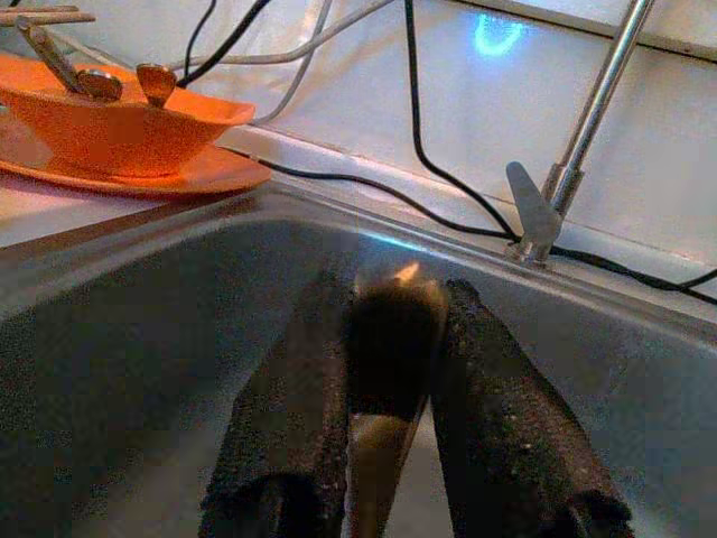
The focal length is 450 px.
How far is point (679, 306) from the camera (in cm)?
39.0
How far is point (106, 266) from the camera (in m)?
0.223
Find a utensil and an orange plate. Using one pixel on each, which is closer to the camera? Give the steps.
Utensil: pixel (158, 81), depth ~ 24.2 cm
Orange plate: pixel (217, 170), depth ~ 36.9 cm
Compare the depths: 24.2 < 36.9
Closer to the camera: utensil
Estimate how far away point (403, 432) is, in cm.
9.3
